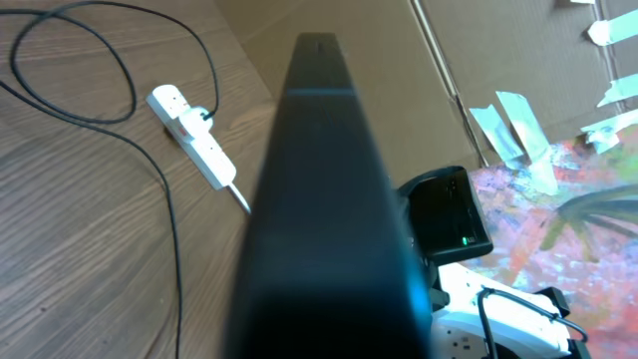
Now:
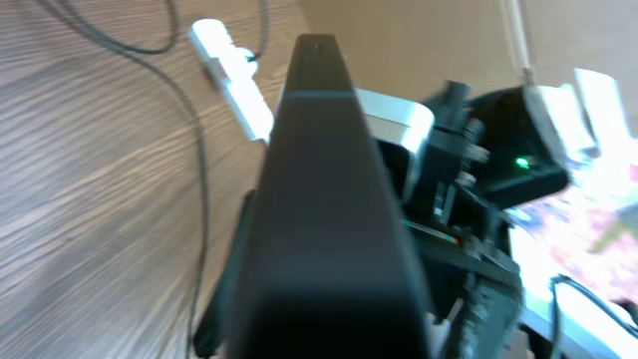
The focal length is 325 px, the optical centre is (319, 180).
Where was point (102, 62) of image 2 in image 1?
[67, 137]
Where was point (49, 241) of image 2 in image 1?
[25, 314]
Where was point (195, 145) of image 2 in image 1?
[163, 200]
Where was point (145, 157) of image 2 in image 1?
[114, 219]
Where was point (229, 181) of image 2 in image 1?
[199, 231]
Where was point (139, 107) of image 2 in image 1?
[105, 173]
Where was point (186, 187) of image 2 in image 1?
[158, 242]
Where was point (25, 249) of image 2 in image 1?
[0, 325]
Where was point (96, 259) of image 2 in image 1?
[73, 324]
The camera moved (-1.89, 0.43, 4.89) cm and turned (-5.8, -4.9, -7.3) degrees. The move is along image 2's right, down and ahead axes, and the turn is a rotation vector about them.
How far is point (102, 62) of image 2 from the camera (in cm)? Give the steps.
Match in image 1: (67, 137)
Lens distortion: small
Corrected for the turn = (67, 137) rotated by (5.8, 4.9, 7.3) degrees = (113, 78)
Parallax in y = 78 - 62 = 16 px
Pixels from centre = 78 - 180 = -102 px
Depth = (focal length * move down - pixels from centre * move ahead) / parallax = (325 * 0.43 - (-102) * 4.89) / 16 = (139.75 - (-498.78)) / 16 = 638.53 / 16 = 39.9 cm
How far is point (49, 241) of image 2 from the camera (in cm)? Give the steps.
Match in image 1: (25, 314)
Lens distortion: small
Corrected for the turn = (25, 314) rotated by (5.8, 4.9, 7.3) degrees = (68, 237)
Parallax in x = 68 - 49 = 19 px
Pixels from centre = 68 - 319 = -251 px
Depth = (focal length * move right - pixels from centre * move ahead) / parallax = (325 * (-1.89) - (-251) * 4.89) / 19 = (-614.25 - (-1227.39)) / 19 = 613.14 / 19 = 32.3 cm
